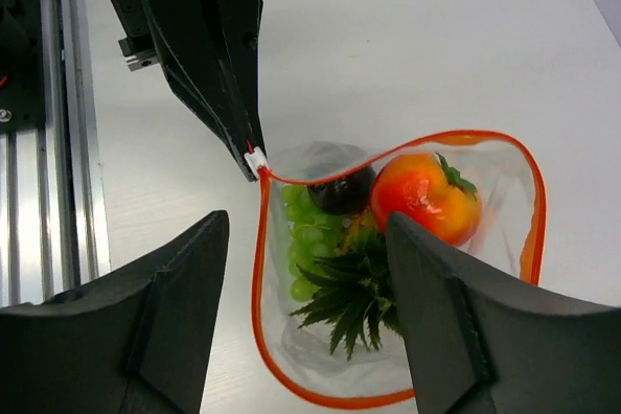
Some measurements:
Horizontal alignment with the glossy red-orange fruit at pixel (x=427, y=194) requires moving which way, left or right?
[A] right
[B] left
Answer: A
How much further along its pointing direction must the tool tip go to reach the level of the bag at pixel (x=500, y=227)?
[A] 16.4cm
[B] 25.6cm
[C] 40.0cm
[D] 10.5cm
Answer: A
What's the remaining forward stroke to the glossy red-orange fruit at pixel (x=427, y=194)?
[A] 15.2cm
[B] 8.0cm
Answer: B
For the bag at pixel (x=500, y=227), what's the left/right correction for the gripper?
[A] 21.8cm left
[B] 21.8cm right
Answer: B
